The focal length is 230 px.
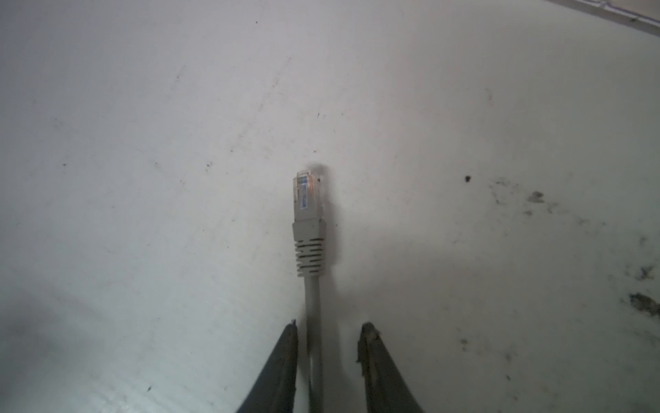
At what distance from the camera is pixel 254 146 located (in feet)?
0.393

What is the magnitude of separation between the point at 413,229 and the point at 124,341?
13.5 cm

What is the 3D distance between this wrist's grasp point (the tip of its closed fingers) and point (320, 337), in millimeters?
5

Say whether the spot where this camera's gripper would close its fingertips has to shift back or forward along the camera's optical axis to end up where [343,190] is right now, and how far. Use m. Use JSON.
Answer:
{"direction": "forward", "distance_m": 0.019}

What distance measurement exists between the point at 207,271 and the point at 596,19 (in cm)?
24.9

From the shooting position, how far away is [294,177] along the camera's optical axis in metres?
0.115

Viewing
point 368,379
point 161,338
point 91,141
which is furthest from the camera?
point 91,141

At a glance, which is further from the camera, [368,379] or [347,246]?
[347,246]

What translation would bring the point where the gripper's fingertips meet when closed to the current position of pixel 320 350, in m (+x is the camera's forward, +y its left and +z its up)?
(0.002, 0.002, -0.007)

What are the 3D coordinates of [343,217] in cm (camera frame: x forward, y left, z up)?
(11.0, -0.7, -0.7)

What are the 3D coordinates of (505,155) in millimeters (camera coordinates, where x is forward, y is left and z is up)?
(116, -88, 22)

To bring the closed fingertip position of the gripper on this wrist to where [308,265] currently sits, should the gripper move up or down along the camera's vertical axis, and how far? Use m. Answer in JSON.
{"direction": "up", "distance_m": 0.026}

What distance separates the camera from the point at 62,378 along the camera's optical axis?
9.7cm

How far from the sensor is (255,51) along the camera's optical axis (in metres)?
0.134

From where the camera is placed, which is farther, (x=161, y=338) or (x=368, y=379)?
(x=161, y=338)

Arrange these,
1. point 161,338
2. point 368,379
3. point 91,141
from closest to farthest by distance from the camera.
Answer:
point 368,379 < point 161,338 < point 91,141

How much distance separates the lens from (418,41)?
134mm

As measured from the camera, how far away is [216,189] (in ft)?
0.376

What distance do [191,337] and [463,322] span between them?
0.382 ft

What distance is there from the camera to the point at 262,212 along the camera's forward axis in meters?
0.111

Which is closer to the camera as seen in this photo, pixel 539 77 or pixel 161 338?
pixel 161 338

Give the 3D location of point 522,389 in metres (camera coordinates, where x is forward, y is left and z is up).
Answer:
(0.092, -0.077, -0.070)

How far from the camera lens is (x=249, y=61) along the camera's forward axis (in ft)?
0.435

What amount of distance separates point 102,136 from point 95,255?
0.059 meters

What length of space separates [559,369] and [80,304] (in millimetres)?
206

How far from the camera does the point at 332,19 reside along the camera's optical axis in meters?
0.139

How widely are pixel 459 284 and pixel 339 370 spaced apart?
6.2 centimetres
